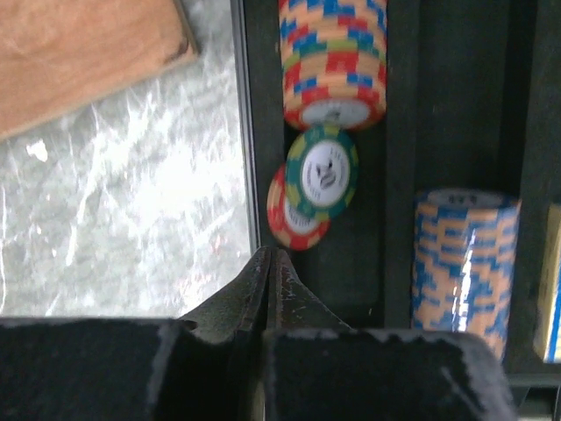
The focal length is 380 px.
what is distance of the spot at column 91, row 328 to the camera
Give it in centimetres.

~3.4 cm

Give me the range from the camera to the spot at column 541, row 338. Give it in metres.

~0.154 m

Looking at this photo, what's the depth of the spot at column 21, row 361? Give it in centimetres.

~3.2 cm

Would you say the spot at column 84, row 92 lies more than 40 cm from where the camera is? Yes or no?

no

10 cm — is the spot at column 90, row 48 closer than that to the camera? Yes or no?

no

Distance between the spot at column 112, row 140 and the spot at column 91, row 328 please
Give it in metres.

~0.198 m

